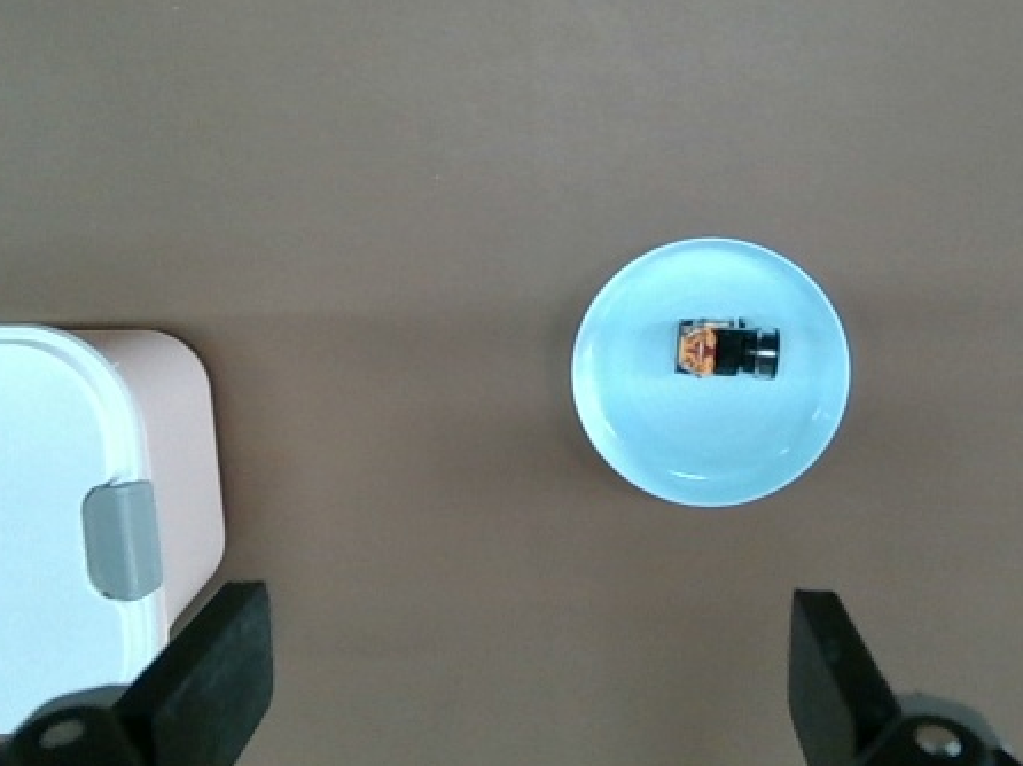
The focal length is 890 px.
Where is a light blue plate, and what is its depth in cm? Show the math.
Location: (716, 439)
Opposite edges: (615, 468), (808, 275)
Size in pixels = sqrt((808 - 615)**2 + (468 - 275)**2) = 273 px
Real size ~ 18.3 cm
Distance = focal length * real size / size in pixels = 890 * 18.3 / 273 = 59.7 cm
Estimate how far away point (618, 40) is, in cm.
57.9
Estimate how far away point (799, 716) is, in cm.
14.3
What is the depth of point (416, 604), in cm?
64.5
